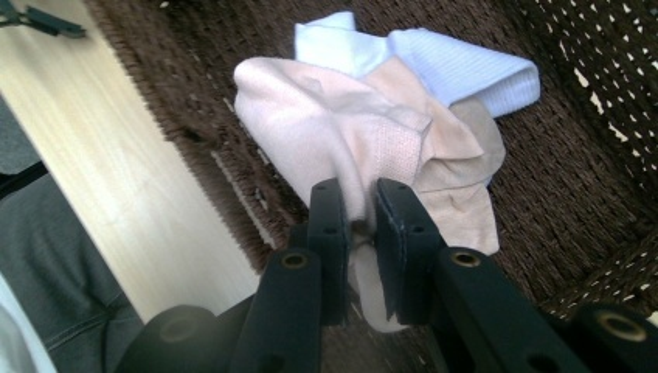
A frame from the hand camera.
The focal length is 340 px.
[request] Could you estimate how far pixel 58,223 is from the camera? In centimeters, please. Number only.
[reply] 38.1
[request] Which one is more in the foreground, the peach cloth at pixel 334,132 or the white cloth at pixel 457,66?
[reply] peach cloth
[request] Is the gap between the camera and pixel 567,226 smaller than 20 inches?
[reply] Yep.
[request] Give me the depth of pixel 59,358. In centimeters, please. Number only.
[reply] 37.1
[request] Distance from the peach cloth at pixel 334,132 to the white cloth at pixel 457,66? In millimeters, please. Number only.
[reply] 160
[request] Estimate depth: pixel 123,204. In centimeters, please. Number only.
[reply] 29.8
